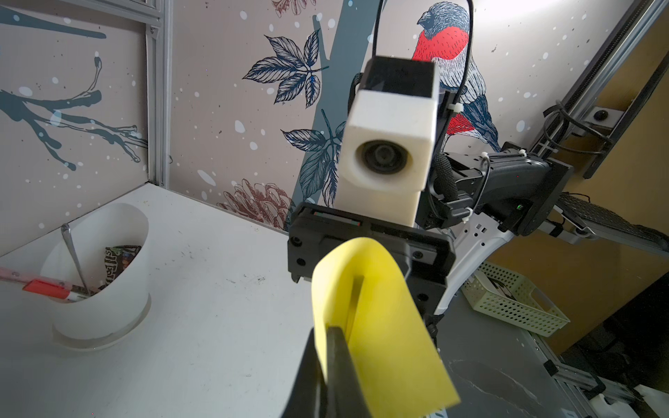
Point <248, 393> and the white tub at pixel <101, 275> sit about 29.4 cm from each other.
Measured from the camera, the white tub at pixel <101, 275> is 37.4 cm away.
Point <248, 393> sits 37.4 cm from the camera.
